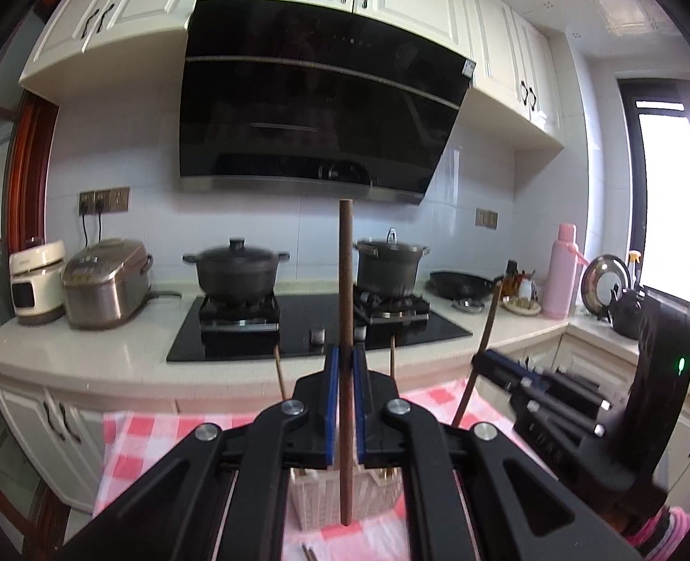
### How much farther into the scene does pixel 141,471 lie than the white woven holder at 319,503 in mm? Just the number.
42

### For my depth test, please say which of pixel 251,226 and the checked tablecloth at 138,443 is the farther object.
pixel 251,226

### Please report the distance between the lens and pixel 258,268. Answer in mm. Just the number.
672

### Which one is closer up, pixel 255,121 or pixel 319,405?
pixel 319,405

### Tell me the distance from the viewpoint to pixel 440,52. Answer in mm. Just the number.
634

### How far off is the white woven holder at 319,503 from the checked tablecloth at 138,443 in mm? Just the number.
372

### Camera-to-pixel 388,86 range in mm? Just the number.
712

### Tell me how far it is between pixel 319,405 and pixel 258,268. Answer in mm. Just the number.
629

